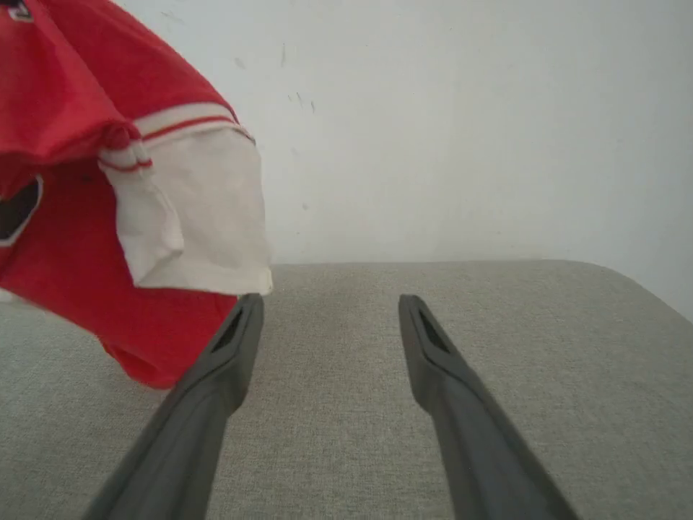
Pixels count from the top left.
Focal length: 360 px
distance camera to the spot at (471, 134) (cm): 52.5
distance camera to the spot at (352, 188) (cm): 57.0
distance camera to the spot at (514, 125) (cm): 51.7
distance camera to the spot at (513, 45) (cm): 47.1
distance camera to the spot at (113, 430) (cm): 24.4
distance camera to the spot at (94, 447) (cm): 23.3
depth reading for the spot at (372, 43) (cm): 47.5
